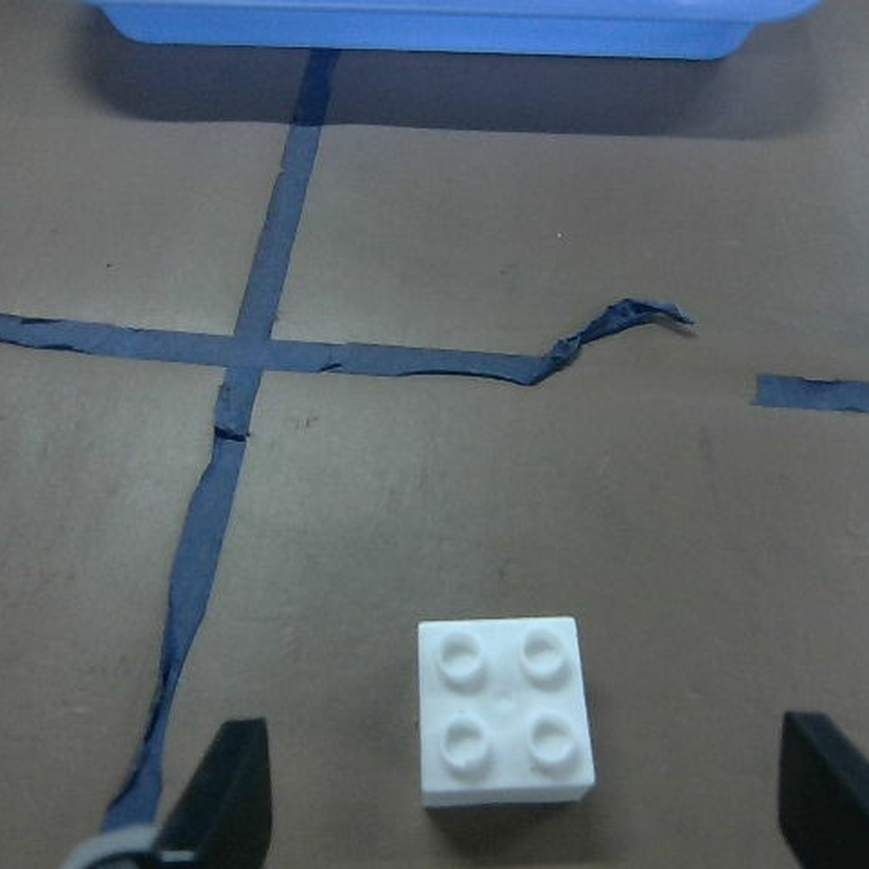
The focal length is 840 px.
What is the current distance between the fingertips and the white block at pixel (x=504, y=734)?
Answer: 0.8 cm
